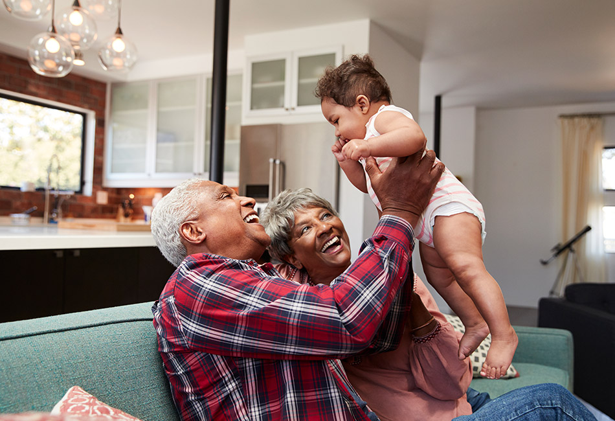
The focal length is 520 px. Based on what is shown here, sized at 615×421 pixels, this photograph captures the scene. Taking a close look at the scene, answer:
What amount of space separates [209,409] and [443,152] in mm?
6895

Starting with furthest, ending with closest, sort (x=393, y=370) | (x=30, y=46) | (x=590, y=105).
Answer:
1. (x=590, y=105)
2. (x=30, y=46)
3. (x=393, y=370)

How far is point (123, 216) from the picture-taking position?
6.24 metres

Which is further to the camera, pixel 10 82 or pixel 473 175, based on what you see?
pixel 473 175

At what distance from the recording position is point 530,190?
295 inches

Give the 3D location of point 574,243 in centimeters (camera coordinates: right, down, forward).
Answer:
(362, 45, 705)

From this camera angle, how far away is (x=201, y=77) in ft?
18.5

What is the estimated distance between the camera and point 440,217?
4.30 ft

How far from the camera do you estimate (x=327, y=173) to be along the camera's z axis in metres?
4.50

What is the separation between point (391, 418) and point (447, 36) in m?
4.14

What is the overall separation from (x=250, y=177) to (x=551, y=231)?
4701 mm

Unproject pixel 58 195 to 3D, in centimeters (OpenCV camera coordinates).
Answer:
(-275, -17, 576)

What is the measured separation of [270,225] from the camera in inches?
65.7

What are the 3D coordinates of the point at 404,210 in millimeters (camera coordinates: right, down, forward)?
(223, -1, 1198)

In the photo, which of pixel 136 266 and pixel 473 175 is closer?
pixel 136 266

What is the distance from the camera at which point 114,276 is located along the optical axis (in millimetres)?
2674

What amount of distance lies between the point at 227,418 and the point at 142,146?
535 centimetres

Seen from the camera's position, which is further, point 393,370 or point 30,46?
point 30,46

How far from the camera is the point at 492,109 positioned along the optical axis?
7.75m

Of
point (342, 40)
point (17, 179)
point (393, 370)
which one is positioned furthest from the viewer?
point (17, 179)

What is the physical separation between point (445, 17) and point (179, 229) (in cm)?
372

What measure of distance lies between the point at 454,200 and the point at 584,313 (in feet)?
7.74

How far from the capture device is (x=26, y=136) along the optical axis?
554cm
